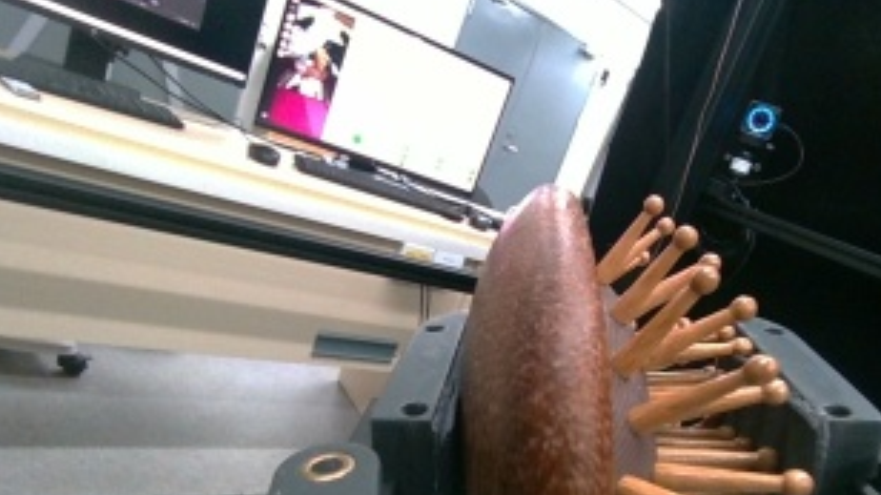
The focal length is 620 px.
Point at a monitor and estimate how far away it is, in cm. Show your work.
Position in the image: (373, 92)
Opposite edges: (276, 49), (495, 124)
Apparent size = √((495 - 276)² + (124 - 49)²) = 231 px
Physical size ≈ 59.1 cm
Distance = focal length × physical size / apparent size = 620 × 59.1 / 231 = 158.6 cm
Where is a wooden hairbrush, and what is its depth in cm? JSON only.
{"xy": [604, 456], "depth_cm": 7.3}
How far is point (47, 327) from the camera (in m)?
1.155
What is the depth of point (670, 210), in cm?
141.6
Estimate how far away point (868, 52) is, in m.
1.262
